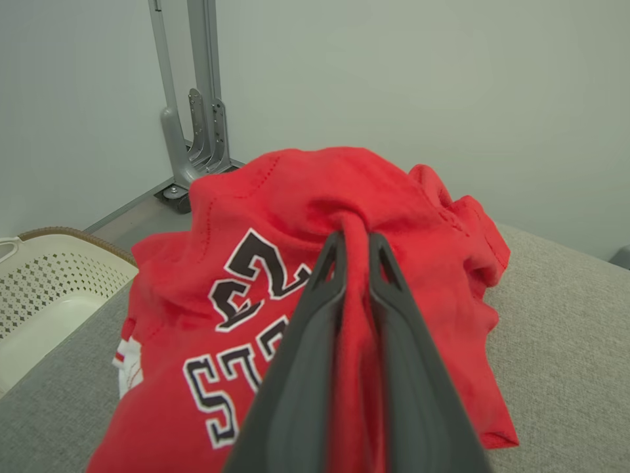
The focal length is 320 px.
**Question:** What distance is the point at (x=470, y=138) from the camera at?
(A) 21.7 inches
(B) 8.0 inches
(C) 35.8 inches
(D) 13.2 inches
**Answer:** A

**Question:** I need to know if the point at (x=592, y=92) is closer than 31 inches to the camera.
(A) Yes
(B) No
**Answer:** A

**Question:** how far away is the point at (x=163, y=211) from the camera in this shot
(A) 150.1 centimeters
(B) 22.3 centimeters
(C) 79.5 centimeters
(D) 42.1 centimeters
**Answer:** C

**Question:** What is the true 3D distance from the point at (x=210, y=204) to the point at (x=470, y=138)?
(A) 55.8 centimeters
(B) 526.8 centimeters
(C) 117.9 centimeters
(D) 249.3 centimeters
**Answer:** A

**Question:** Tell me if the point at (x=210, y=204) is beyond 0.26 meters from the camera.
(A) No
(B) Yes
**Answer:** A

